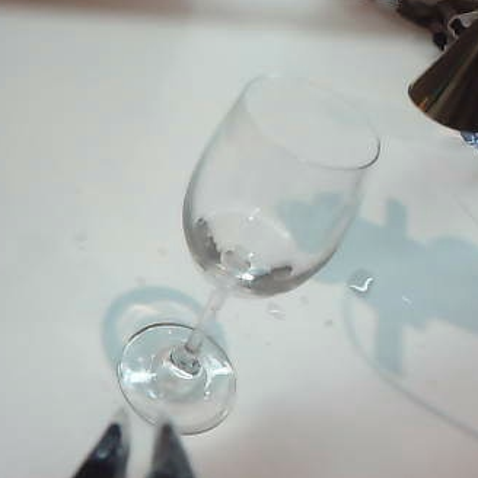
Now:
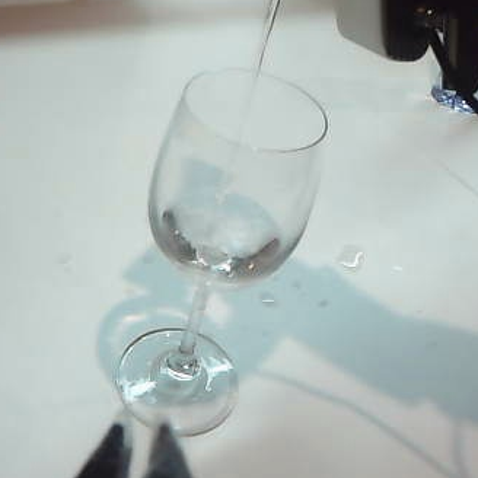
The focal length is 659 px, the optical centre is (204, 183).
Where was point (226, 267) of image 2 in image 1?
[248, 275]
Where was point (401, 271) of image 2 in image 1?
[408, 303]
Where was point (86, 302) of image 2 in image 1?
[96, 283]
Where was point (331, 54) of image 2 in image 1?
[366, 76]
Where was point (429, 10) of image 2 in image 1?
moved
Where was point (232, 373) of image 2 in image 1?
[232, 377]
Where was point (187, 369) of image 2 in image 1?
[189, 367]
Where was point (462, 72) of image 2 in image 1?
moved
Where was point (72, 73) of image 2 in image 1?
[110, 53]
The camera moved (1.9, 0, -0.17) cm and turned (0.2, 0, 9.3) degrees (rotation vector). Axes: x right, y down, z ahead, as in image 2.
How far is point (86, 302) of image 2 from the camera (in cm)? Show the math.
Same point in image 1: (96, 283)
Lens distortion: small
Corrected for the turn = (96, 283) rotated by (-0.2, 0, -9.3) degrees = (114, 301)
Shift in x = 114 − 86 = 28 px
Pixels from centre = 114 − 204 = -90 px
Depth = (focal length × move right − pixels from centre × move ahead) / shift = (659 × 1.9 − (-90) × (-0.17)) / 28 = (1252.1 − 15.3) / 28 = 1236.8 / 28 = 44.2 cm
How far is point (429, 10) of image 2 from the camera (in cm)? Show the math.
Same point in image 1: it moved, so can't triangulate
Estimated depth ≈ 21.0 cm
